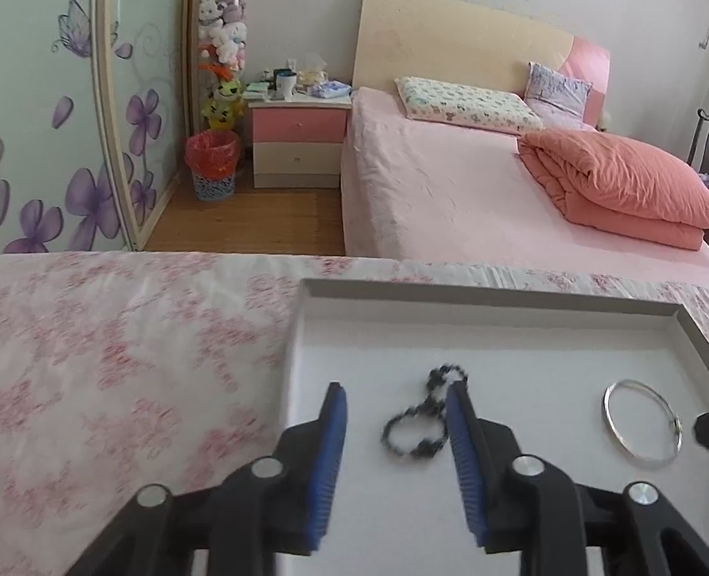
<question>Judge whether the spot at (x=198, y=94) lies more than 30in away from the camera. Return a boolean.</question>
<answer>True</answer>
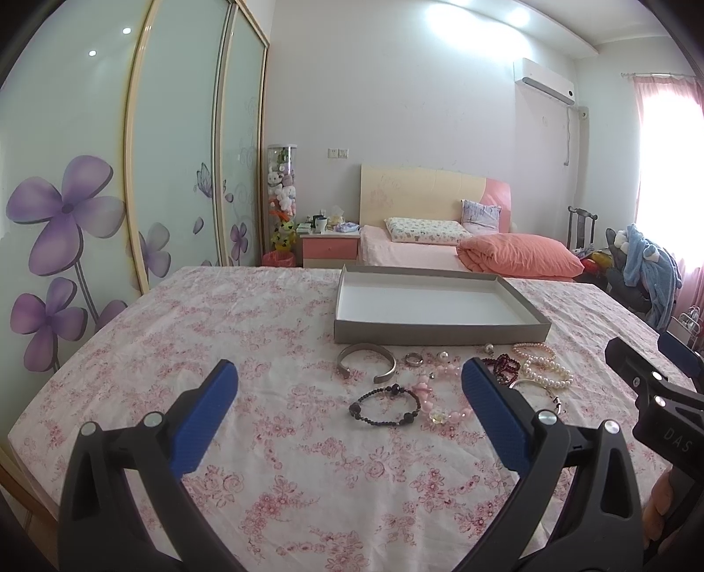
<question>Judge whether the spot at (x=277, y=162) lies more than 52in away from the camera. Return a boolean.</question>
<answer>True</answer>
